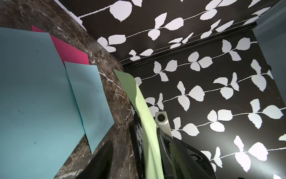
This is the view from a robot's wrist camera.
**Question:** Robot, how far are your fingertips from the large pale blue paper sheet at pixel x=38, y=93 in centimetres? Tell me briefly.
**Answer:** Approximately 18.3 centimeters.

